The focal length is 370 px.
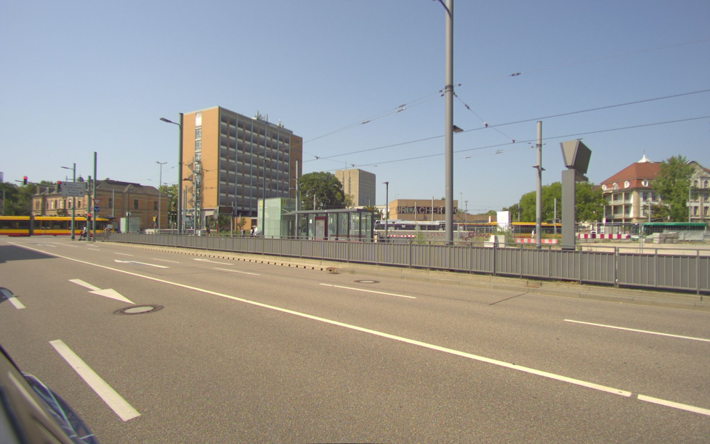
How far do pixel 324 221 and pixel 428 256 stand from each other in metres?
18.9

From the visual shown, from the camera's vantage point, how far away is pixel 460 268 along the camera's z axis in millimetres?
11181

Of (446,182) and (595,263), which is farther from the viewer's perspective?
(446,182)

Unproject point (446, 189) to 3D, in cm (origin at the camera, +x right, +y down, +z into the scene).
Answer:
(306, -96, 1165)

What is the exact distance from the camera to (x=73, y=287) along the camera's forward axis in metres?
9.06

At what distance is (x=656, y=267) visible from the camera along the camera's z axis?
8.14 meters

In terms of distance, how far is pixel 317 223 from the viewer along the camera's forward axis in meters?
30.7

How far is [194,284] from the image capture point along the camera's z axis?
9.40 m

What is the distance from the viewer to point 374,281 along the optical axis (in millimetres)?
11244

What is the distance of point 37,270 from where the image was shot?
12.7 m

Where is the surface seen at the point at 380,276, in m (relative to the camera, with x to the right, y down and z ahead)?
(1.05, 1.83, 12.40)

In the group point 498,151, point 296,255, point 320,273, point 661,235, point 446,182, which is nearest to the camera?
point 446,182

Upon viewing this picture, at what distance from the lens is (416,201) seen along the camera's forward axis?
7639cm

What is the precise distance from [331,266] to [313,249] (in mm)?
1424

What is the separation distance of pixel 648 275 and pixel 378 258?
7555mm

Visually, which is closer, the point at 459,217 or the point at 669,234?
the point at 669,234

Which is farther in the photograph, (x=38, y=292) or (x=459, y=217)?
(x=459, y=217)

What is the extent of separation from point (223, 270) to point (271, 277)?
2.93 m

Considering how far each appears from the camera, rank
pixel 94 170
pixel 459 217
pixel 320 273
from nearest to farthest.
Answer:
pixel 320 273 < pixel 94 170 < pixel 459 217

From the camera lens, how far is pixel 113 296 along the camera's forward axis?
7.80m

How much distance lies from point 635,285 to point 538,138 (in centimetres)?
1271

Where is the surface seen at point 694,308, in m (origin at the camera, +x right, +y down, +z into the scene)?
(6.77, 1.66, 7.24)

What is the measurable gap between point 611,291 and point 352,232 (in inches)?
819
